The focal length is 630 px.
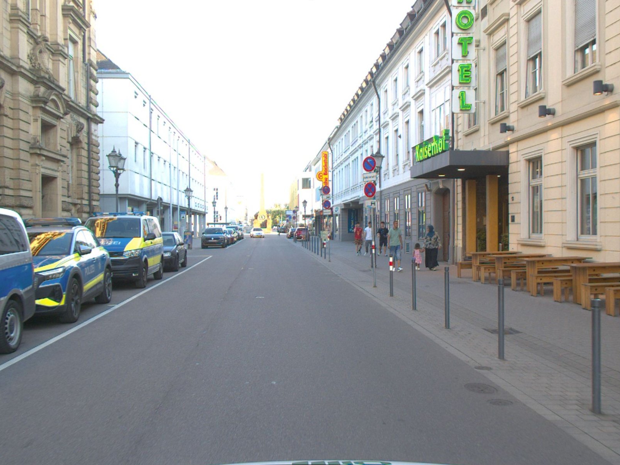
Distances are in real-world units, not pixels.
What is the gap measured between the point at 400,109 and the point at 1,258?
2999cm

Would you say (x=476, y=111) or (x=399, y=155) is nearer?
(x=476, y=111)

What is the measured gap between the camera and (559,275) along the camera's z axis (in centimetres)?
1408

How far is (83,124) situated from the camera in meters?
32.3

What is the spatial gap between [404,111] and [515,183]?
16.9m

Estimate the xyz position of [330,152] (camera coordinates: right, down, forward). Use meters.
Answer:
(2.51, -9.26, 76.21)

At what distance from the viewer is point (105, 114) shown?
42.9 meters

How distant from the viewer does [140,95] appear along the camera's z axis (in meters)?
46.3

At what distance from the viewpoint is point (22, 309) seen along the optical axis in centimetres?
838

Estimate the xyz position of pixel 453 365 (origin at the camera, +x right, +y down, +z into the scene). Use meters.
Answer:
(1.65, 1.46, 7.20)

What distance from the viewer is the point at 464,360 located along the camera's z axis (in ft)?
24.4

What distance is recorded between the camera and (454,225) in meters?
25.9

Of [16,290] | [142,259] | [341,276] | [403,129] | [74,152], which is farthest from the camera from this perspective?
[403,129]

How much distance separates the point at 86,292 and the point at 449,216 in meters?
20.0

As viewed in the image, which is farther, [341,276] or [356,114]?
[356,114]

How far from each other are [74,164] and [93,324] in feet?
80.9

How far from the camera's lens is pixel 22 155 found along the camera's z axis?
24243 mm

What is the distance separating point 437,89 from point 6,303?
23.9 metres

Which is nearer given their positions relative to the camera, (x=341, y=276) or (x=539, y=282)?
(x=539, y=282)

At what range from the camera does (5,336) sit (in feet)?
25.7

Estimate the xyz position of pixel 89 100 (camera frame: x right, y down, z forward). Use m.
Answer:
(-12.08, -6.86, 34.18)

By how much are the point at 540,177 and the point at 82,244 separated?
498 inches

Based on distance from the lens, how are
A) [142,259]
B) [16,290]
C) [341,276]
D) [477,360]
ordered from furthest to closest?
[341,276] → [142,259] → [16,290] → [477,360]
